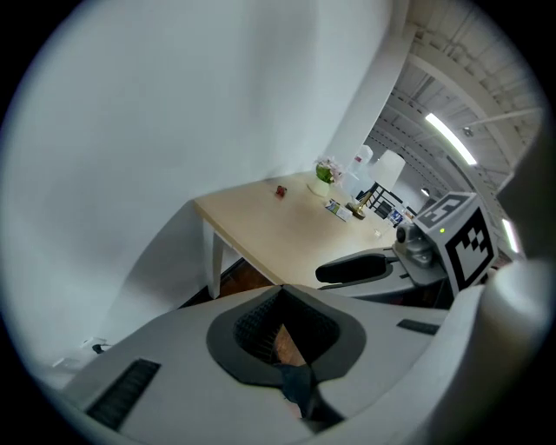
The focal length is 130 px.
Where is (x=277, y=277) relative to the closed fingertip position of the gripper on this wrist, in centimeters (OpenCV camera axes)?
(-1.1, 5.7, 12.5)

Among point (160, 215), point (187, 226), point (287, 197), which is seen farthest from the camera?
point (287, 197)

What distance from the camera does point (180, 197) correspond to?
26.9 cm

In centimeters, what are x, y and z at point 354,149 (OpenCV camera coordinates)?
(76.2, -71.9, 112.6)

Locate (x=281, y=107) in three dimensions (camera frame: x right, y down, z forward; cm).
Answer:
(0.7, -36.8, 34.9)

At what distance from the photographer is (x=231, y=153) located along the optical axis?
0.324 meters

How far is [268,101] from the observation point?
0.295m

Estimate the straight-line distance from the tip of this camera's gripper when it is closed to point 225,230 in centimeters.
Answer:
20.2

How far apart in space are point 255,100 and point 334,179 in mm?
475

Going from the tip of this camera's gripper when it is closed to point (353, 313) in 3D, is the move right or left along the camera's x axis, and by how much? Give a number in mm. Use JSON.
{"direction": "right", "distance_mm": 34}

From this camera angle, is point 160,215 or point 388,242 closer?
point 160,215

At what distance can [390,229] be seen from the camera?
810 millimetres

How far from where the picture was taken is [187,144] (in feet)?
0.692

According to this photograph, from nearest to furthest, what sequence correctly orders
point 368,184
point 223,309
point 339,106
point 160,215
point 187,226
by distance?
point 223,309
point 160,215
point 187,226
point 339,106
point 368,184

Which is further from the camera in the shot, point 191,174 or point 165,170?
point 191,174

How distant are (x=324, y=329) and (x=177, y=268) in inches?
20.73

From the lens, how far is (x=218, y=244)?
38.9 cm

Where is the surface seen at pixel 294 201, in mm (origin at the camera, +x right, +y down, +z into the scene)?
(62, -72, 502)

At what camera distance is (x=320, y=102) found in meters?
0.509

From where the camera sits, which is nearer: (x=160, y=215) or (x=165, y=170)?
(x=165, y=170)

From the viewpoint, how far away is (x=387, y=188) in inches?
20.70

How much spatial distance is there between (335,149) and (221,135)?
1238 mm

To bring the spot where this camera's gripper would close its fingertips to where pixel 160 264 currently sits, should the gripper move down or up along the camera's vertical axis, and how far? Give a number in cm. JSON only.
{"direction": "down", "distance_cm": 8.4}

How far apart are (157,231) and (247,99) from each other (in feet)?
1.288

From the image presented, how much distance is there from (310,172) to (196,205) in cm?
90.7

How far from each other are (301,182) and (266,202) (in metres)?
0.366

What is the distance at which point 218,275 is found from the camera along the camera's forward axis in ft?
1.807
